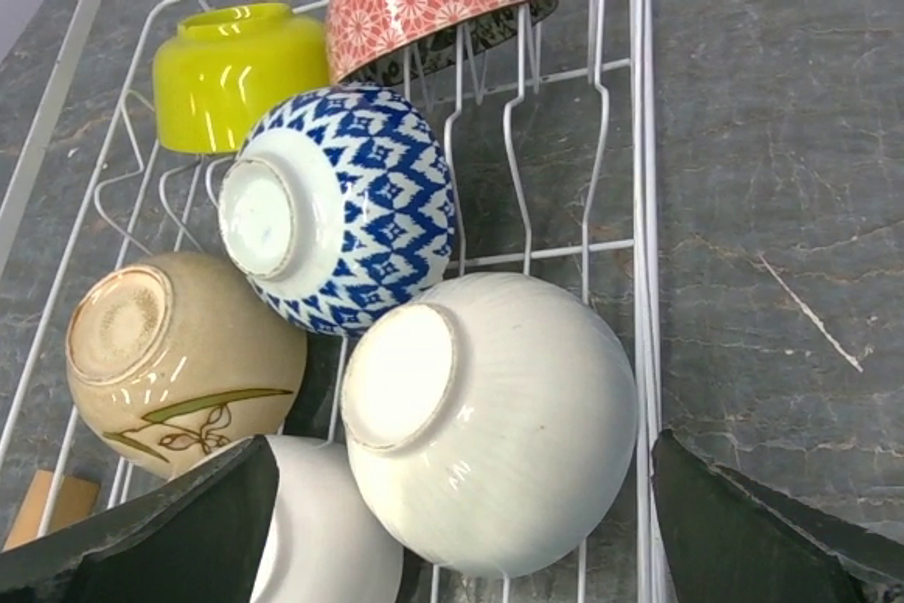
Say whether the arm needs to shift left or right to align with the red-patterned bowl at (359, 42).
Left.
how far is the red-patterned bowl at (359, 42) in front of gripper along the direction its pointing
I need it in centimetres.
20.7cm.
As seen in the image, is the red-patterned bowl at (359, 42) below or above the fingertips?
Above.
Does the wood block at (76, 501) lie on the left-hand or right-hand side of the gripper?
Left.
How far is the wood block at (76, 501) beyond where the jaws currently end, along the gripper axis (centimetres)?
10.0cm.
